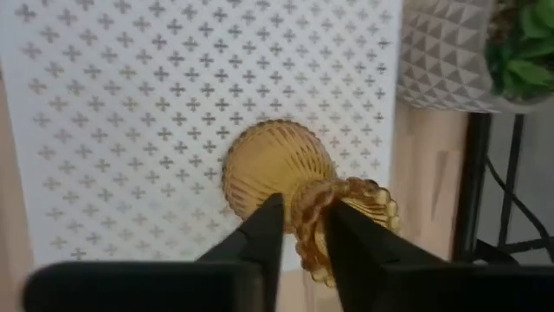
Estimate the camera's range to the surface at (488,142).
393 mm
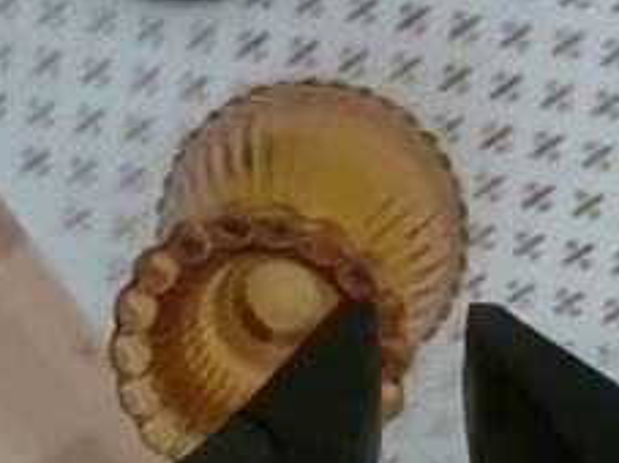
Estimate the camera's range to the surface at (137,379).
120 mm
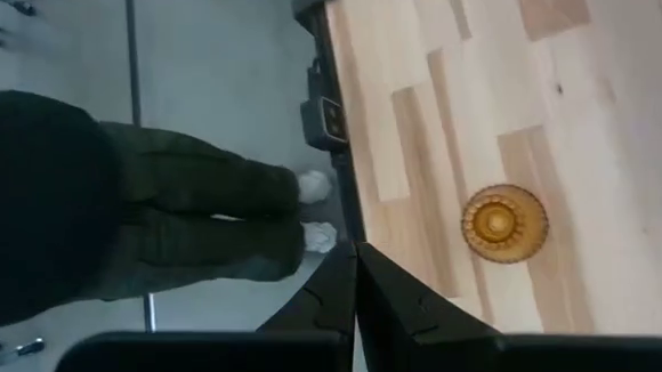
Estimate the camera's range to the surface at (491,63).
352 mm
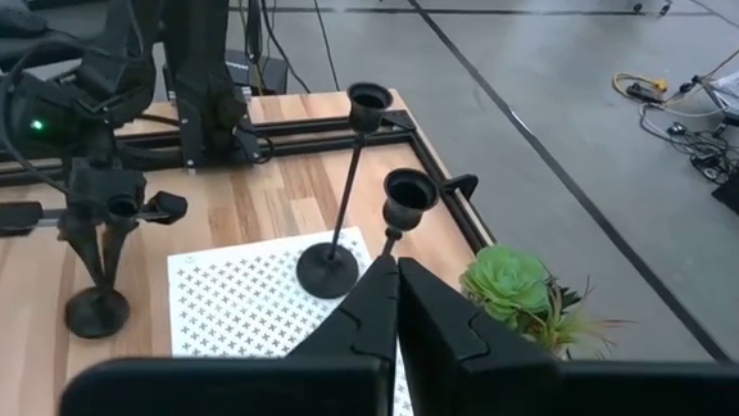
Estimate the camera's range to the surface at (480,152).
2332 mm
